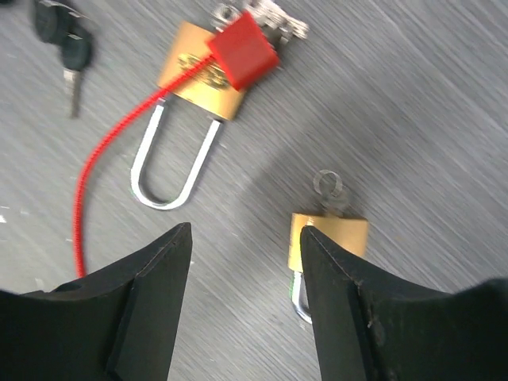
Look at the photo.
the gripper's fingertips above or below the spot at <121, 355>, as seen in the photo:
above
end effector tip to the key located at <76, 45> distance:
18.4 cm
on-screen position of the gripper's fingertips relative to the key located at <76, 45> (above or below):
below
